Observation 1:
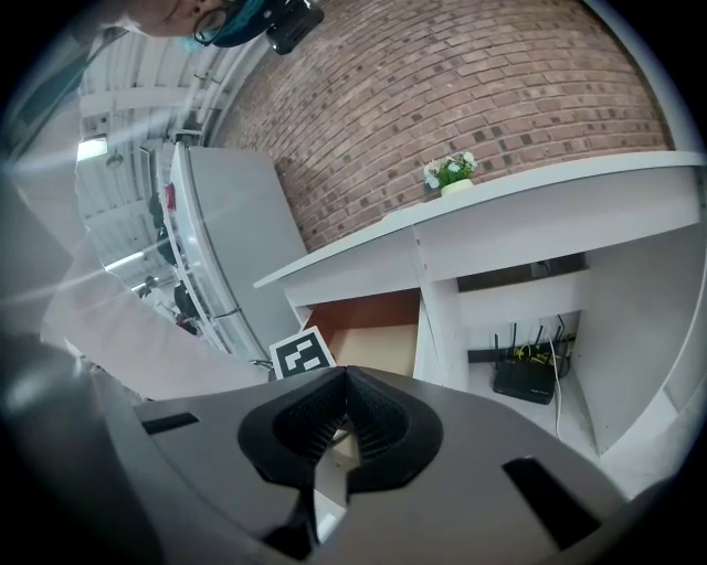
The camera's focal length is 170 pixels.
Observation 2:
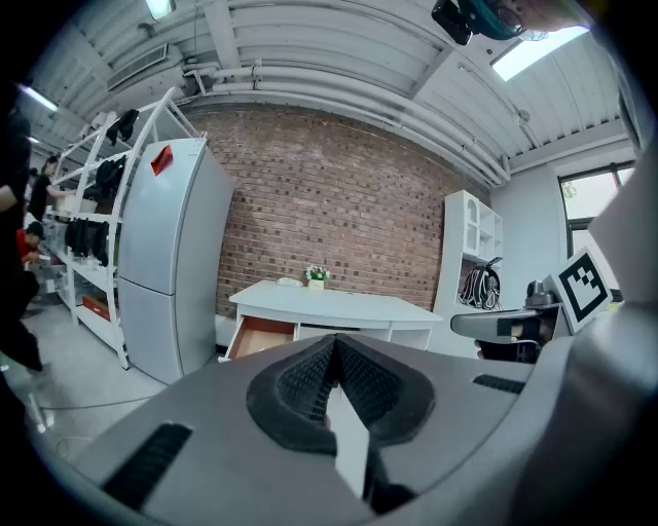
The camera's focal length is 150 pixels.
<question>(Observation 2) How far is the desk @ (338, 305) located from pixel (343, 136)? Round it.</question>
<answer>Roughly 157 centimetres.</answer>
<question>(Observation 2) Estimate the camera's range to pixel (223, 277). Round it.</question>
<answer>Roughly 114 centimetres.</answer>
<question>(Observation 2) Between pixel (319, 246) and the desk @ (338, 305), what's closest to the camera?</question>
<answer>The desk @ (338, 305).</answer>
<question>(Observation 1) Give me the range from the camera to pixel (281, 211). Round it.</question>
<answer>Roughly 85 centimetres.</answer>
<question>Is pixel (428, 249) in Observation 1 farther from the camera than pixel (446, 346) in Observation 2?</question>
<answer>No.</answer>
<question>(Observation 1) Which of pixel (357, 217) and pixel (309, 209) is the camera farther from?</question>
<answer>Pixel (309, 209).</answer>
